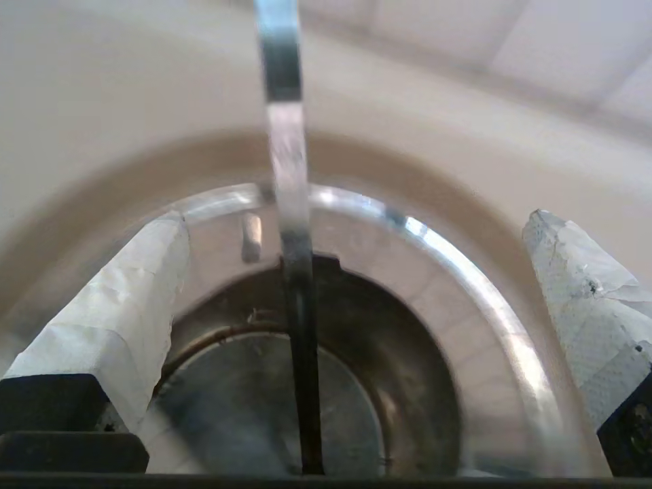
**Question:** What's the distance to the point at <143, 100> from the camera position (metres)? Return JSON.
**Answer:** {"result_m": 0.255}

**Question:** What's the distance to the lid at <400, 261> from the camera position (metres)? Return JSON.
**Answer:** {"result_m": 0.239}

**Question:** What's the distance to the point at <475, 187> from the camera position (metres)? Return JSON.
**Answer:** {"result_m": 0.279}

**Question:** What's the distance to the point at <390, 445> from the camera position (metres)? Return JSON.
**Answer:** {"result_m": 0.199}

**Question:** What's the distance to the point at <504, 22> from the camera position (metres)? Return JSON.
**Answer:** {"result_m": 0.262}

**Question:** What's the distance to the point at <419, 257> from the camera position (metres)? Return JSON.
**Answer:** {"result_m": 0.243}

